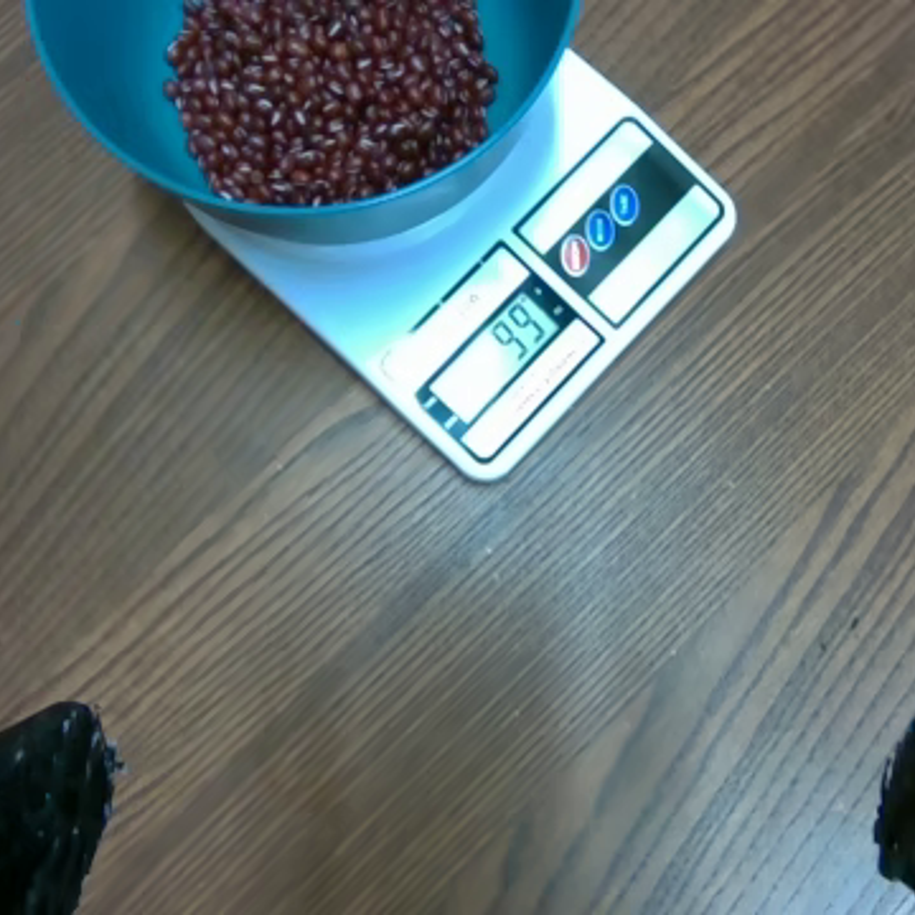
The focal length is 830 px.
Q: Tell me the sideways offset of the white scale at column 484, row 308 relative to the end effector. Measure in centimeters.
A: From here, 1.1 centimeters left.
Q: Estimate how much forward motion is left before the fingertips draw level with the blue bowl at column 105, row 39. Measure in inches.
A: 9.0 inches.
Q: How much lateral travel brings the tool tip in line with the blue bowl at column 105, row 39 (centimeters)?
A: I'd say 13.3 centimeters left.
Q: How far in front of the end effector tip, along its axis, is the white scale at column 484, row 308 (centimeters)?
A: It's 23.6 centimeters.
